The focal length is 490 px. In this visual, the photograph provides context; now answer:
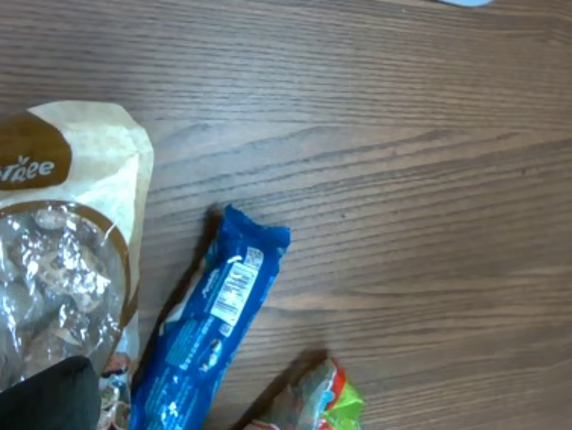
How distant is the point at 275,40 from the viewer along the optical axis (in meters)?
0.34

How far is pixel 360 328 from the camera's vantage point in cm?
37.0

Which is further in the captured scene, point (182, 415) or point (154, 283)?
point (154, 283)

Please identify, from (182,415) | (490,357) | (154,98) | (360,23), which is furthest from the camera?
(490,357)

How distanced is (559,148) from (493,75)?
0.09 meters

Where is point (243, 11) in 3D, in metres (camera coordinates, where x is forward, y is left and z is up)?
(0.333, 0.027, 0.135)

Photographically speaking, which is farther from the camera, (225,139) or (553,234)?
(553,234)

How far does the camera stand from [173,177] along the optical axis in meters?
0.33

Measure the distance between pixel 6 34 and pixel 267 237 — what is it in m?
0.19

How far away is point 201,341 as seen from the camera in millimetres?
303

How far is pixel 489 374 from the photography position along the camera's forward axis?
0.41m

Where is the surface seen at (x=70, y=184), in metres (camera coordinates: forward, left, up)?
(0.270, 0.110, 0.016)

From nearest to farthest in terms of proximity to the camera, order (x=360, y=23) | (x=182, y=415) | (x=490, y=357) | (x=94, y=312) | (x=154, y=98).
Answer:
1. (x=94, y=312)
2. (x=182, y=415)
3. (x=154, y=98)
4. (x=360, y=23)
5. (x=490, y=357)

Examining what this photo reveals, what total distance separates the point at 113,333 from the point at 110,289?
0.96 inches

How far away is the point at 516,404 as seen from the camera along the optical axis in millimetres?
417

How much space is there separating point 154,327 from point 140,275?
0.114 ft

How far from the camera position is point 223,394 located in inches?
13.64

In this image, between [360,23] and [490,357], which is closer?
[360,23]

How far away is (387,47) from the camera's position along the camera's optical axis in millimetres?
362

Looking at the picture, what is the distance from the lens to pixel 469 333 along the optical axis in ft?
1.31

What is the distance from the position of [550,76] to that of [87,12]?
1.188ft

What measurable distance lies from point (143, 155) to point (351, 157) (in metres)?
0.15

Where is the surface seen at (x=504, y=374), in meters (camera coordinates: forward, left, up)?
(0.411, -0.192, -0.140)
